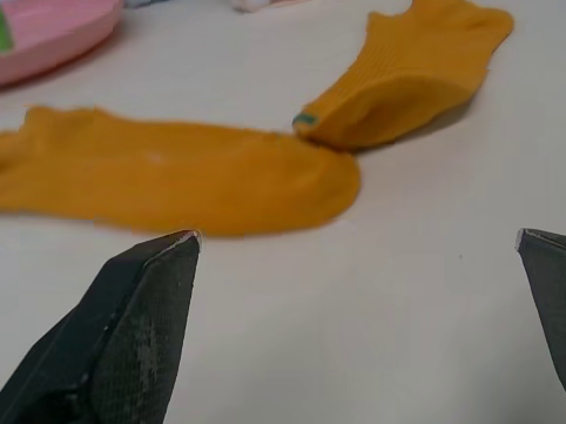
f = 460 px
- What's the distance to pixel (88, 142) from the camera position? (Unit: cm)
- Around 25.0 centimetres.
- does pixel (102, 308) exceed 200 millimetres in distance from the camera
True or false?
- False.
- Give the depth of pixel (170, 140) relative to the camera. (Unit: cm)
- Around 23.6 centimetres.
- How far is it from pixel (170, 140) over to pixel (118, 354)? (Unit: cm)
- ~18.3 centimetres
